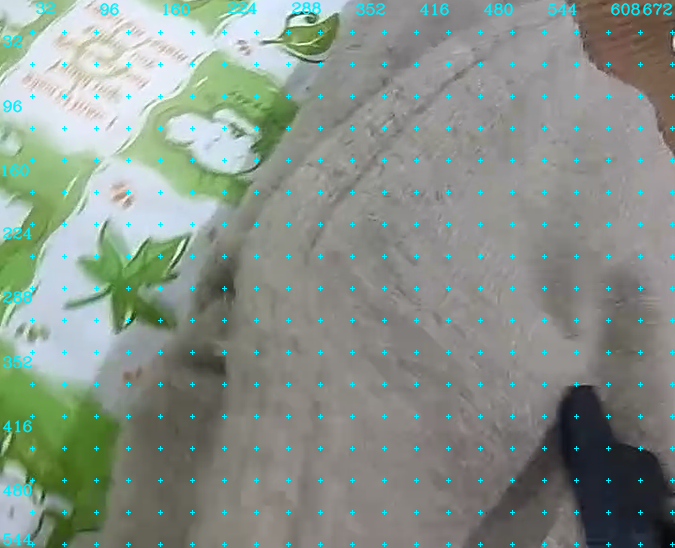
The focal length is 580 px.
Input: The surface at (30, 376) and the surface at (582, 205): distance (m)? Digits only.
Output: 0.134
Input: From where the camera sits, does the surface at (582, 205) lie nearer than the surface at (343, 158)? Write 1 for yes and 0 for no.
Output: 0
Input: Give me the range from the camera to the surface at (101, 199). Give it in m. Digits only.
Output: 0.119
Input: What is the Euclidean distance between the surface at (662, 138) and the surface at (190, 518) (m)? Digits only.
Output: 0.169
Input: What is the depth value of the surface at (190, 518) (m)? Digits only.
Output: 0.088
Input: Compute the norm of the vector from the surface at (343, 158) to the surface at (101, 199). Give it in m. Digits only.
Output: 0.054
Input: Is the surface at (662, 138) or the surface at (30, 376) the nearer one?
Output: surface at (30, 376)
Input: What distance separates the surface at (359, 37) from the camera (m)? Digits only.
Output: 0.145
